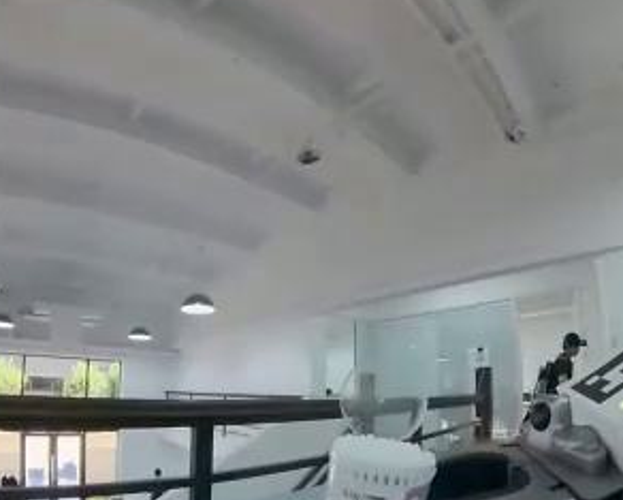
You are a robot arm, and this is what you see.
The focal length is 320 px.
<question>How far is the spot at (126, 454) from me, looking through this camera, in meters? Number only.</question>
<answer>4.98</answer>
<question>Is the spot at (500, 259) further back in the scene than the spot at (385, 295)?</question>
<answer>No</answer>
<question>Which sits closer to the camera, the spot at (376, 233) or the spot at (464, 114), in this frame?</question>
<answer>spot at (464, 114)</answer>
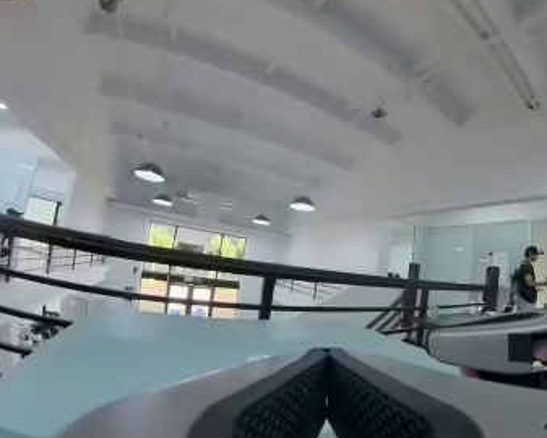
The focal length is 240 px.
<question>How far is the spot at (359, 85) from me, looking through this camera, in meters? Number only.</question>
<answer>3.45</answer>
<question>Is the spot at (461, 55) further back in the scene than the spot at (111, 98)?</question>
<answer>No</answer>
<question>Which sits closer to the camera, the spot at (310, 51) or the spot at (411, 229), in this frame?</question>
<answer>spot at (310, 51)</answer>
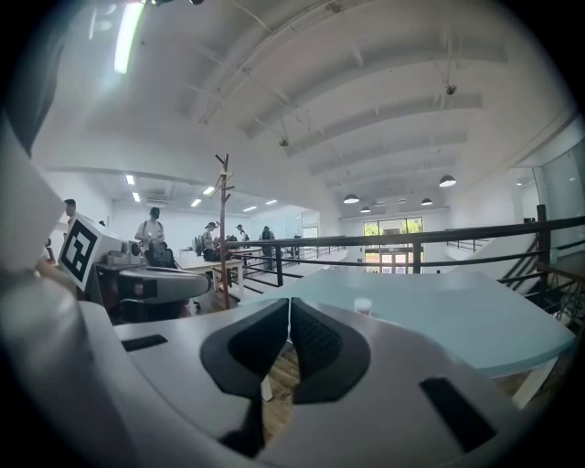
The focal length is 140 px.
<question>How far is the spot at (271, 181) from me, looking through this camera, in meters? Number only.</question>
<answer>4.03</answer>
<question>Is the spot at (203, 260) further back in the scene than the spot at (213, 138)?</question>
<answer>No</answer>
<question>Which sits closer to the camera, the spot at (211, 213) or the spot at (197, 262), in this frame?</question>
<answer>spot at (197, 262)</answer>
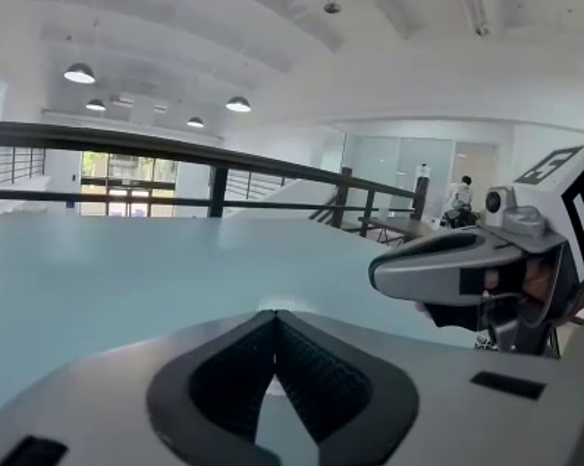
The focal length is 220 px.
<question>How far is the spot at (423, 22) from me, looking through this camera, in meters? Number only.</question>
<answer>2.33</answer>
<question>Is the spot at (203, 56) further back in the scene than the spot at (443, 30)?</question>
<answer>Yes</answer>
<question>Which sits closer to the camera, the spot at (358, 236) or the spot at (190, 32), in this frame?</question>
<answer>spot at (358, 236)</answer>
